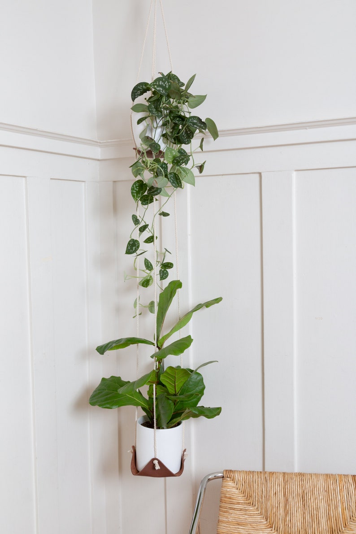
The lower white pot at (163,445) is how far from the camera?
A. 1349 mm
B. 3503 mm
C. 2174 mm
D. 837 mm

C.

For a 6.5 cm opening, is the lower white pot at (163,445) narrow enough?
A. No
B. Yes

A.

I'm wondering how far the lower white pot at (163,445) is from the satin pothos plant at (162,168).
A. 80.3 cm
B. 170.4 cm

A.

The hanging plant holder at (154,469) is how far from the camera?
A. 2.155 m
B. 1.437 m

A.

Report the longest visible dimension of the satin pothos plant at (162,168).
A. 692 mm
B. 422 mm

A.

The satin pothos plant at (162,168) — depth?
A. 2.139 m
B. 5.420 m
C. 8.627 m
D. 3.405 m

A.

